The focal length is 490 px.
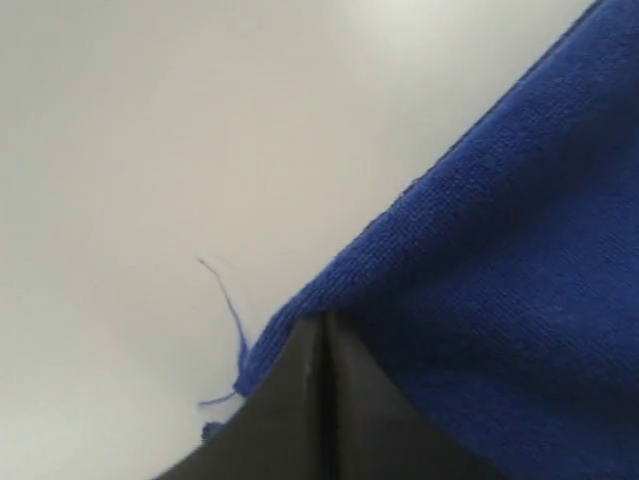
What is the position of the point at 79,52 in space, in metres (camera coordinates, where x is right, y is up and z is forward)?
(-0.096, 0.066, 0.200)

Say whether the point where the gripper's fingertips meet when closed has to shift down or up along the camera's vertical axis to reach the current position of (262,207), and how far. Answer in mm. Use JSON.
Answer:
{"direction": "up", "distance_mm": 35}

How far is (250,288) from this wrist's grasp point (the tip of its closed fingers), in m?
0.042

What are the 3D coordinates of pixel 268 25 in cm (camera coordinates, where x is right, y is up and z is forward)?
(-1.8, 7.1, 18.3)

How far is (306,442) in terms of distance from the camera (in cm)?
6.7

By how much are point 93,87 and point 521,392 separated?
0.181 m

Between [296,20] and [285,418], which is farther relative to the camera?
[296,20]

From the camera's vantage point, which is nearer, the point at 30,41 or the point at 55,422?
the point at 55,422

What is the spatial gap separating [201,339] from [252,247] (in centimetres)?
3.2

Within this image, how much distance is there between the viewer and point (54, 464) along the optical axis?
151 millimetres

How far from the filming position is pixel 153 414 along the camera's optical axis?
14.9cm

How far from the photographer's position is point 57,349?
162mm

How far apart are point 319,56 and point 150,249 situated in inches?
3.51

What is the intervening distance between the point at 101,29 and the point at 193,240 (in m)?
0.102

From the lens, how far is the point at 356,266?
122 mm

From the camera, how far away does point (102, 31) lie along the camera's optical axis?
0.200 m

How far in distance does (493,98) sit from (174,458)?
143 mm

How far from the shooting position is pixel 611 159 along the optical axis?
132 mm

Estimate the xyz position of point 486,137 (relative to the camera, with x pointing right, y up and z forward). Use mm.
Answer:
(43, 21, 126)

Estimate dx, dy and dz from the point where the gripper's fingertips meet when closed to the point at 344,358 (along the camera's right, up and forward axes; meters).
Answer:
(0.003, 0.006, -0.028)

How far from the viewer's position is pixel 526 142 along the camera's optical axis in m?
0.124

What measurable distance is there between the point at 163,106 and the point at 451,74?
0.103m

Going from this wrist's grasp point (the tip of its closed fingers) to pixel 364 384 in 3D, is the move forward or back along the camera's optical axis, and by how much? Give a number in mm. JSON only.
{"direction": "back", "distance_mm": 36}

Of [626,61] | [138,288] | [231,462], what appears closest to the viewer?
[231,462]

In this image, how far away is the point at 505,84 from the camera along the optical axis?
0.154 meters

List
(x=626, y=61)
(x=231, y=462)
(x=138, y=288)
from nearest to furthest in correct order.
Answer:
(x=231, y=462)
(x=626, y=61)
(x=138, y=288)

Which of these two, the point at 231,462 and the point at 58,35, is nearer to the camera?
the point at 231,462
